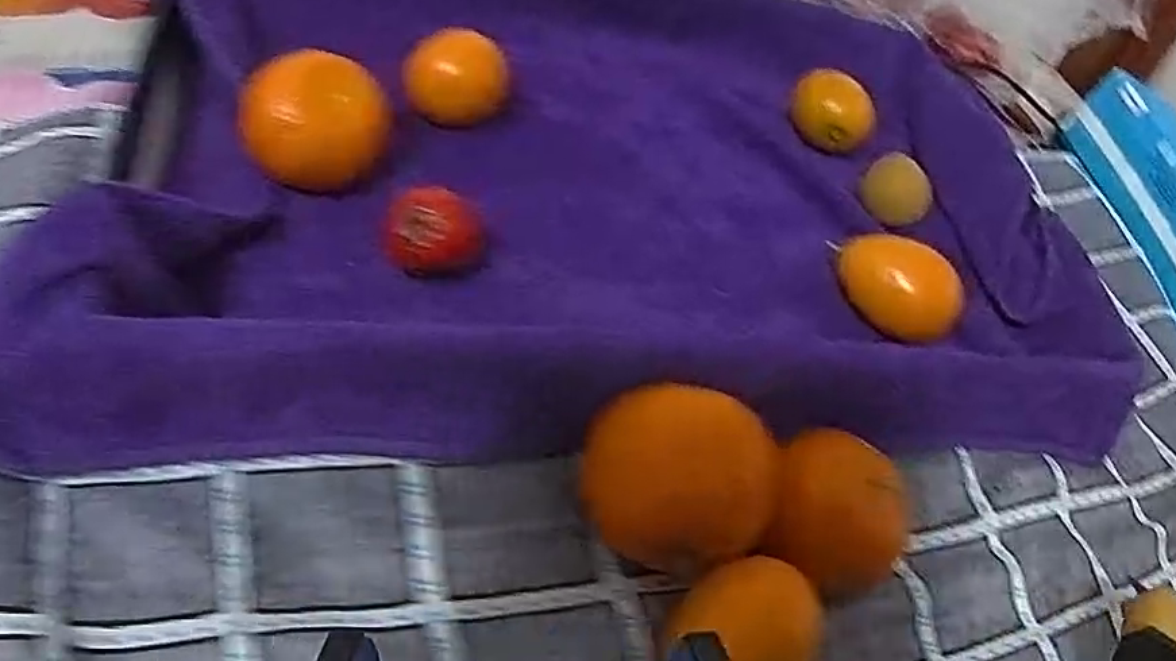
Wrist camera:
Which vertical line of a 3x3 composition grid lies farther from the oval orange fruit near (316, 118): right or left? right
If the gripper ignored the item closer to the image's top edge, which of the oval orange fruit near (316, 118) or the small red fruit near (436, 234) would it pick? the small red fruit
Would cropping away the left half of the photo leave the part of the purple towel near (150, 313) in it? no
